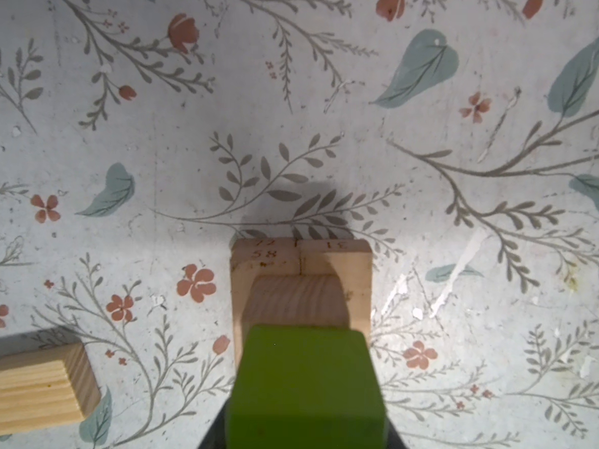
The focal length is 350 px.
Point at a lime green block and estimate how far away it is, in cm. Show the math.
Pixel: (307, 423)
Opposite edges: (226, 425), (385, 425)
Size in the image = 385 - 226 = 159 px
Real size ≈ 2.9 cm
Depth = focal length × real size / size in the image = 350 × 2.9 / 159 = 6.4 cm
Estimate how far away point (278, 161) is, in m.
0.139
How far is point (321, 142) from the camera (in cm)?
13.8
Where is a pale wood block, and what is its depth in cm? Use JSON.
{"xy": [25, 391], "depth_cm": 14.7}
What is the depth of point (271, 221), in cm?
14.4
